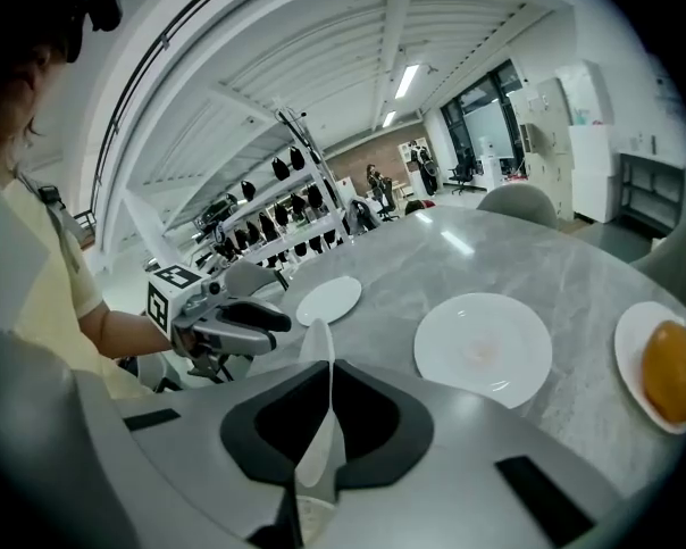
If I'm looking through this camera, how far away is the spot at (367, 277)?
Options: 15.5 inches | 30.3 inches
15.5 inches
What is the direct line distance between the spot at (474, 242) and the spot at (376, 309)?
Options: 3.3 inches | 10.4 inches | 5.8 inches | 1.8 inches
10.4 inches
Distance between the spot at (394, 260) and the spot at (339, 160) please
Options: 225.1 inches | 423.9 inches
225.1 inches
